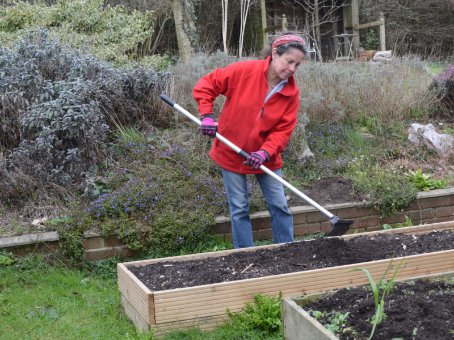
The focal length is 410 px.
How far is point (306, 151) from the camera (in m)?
4.699
